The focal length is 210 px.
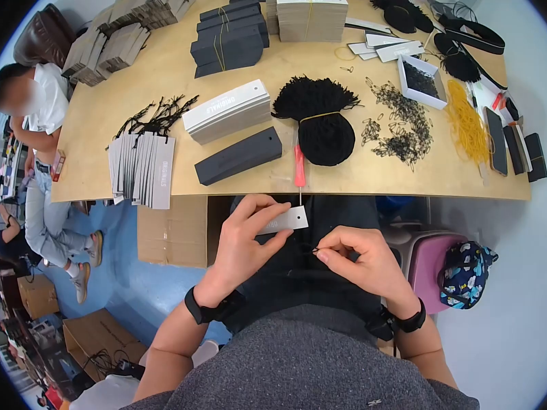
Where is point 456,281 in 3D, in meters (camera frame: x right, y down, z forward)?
(0.551, 0.229, 0.423)

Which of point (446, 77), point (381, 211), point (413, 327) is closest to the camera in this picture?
point (413, 327)

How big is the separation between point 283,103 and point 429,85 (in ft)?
1.05

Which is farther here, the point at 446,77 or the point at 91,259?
the point at 91,259

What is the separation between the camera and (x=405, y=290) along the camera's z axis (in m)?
0.21

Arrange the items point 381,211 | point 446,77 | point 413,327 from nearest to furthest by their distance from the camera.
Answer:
point 413,327 < point 446,77 < point 381,211

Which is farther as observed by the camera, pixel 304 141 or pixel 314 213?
pixel 314 213

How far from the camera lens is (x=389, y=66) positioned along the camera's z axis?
31.2 cm

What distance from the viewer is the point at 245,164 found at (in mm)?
284

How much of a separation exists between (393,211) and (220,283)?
3.169 ft

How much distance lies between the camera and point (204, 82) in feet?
1.14

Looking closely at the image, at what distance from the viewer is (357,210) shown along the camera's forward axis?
15.52 inches

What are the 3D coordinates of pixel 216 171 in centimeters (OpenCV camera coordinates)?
(-7.9, -4.6, 28.2)

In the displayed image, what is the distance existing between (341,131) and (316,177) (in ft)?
0.26

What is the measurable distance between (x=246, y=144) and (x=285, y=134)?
0.250 ft

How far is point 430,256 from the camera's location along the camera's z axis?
0.51 metres

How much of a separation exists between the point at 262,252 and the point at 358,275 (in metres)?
0.13

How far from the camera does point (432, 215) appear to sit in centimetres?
86.4

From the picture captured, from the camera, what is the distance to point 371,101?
1.010 feet

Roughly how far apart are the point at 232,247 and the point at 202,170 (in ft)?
0.38

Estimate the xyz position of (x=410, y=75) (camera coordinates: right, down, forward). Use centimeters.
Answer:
(27.1, -26.7, 29.7)

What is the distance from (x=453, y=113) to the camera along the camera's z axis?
283 millimetres
